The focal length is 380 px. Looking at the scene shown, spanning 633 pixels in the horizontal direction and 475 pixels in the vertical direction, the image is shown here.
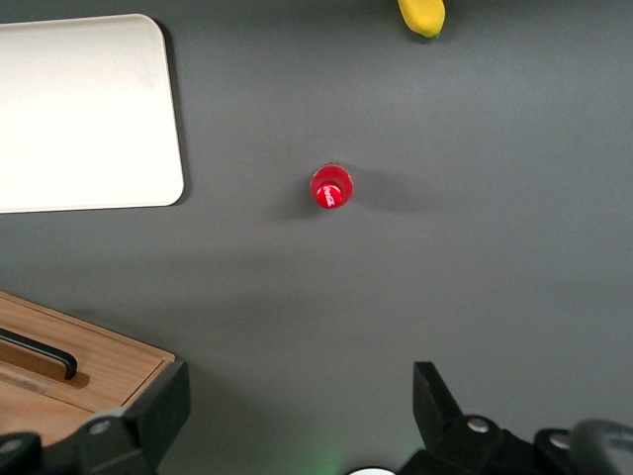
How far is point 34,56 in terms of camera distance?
54.4 centimetres

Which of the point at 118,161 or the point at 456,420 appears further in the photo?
the point at 118,161

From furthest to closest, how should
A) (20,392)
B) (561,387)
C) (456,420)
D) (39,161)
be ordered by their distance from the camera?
(561,387) > (39,161) > (20,392) > (456,420)

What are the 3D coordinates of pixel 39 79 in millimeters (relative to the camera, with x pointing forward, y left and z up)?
(551, 411, 231)

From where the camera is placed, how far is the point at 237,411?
0.670m

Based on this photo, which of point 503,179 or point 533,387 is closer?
point 503,179

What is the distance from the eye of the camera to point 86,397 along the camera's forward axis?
0.516 metres

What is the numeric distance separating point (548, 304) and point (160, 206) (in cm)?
62.5

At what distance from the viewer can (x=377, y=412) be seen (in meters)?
0.657

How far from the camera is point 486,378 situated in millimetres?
632

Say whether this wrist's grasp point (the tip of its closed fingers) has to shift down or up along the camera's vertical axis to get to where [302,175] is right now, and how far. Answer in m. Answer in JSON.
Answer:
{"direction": "up", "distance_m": 0.146}

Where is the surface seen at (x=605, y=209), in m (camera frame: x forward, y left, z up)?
(0.556, -0.420, 0.043)

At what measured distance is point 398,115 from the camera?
540 millimetres

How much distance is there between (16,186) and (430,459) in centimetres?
72.8

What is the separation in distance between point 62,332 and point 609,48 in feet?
2.958

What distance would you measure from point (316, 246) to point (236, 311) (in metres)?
0.172

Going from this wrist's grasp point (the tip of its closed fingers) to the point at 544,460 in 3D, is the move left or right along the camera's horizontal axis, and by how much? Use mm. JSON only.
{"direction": "right", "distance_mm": 61}

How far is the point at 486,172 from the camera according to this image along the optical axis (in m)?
0.553

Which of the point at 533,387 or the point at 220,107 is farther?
the point at 533,387

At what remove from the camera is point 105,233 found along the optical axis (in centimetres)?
60.3

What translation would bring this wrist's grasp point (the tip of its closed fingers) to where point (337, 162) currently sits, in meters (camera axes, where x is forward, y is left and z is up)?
(0.404, -0.034, 0.164)

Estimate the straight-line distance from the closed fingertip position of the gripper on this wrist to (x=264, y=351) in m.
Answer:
0.510

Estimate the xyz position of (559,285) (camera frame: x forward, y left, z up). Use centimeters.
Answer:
(58.7, -37.0, -7.4)

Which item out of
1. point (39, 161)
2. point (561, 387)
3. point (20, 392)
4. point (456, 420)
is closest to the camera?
point (456, 420)

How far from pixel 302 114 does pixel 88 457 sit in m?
0.513

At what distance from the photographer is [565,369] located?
62.1cm

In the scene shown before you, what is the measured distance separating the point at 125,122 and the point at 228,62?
179 mm
